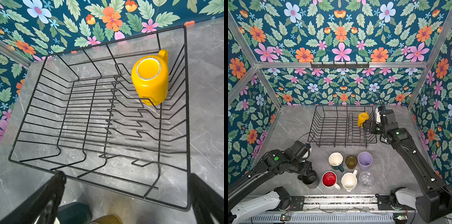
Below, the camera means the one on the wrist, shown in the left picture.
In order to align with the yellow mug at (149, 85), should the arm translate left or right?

right

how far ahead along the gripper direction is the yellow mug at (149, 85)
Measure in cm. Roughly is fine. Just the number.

19

